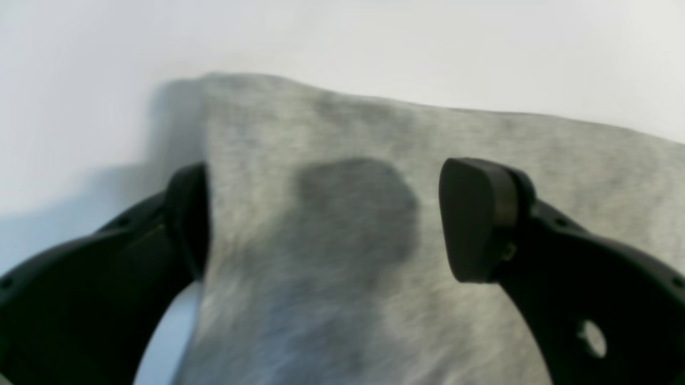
camera range to pixel <66, 184>: 109 mm
sensor-to-pixel <520, 128> distance: 144 mm
pixel <90, 162> camera range: 112 mm
camera range to pixel <125, 177>: 113 mm
pixel <599, 137> camera depth: 149 mm
